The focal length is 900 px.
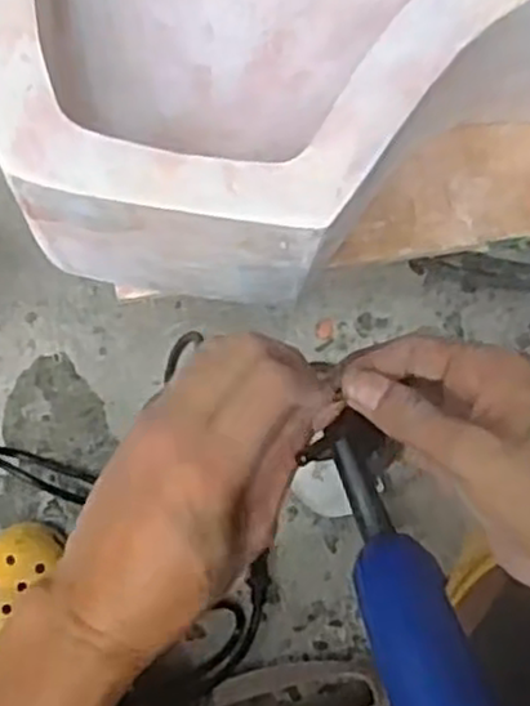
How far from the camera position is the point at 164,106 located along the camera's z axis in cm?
45.5

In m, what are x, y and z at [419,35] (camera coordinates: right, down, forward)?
(0.066, -0.136, 0.387)

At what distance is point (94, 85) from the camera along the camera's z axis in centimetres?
45.5

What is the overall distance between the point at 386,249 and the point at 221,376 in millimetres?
196

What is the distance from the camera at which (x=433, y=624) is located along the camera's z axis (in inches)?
14.39

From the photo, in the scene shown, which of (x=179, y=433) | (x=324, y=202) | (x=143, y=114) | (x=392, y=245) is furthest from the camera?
(x=392, y=245)

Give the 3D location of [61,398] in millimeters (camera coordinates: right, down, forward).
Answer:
(-170, 38, 744)

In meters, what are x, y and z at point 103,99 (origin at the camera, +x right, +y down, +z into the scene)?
(-0.083, -0.130, 0.453)

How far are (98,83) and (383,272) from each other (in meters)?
0.386

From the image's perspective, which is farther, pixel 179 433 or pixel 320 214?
pixel 320 214

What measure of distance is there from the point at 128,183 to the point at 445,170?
0.722ft

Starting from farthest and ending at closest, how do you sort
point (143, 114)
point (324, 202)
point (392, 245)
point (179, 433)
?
point (392, 245), point (143, 114), point (324, 202), point (179, 433)

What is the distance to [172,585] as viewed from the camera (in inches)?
13.46

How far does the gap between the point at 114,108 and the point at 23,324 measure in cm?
34.4

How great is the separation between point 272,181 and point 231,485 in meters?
0.126

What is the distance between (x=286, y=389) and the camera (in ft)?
1.146

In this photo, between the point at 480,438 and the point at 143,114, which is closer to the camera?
the point at 480,438

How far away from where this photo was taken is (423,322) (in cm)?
77.9

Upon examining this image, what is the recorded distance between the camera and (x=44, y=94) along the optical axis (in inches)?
14.64

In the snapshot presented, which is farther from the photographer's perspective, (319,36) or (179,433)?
(319,36)

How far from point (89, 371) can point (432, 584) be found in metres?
0.437

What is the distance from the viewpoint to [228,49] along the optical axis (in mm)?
466

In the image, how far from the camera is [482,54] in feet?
1.476
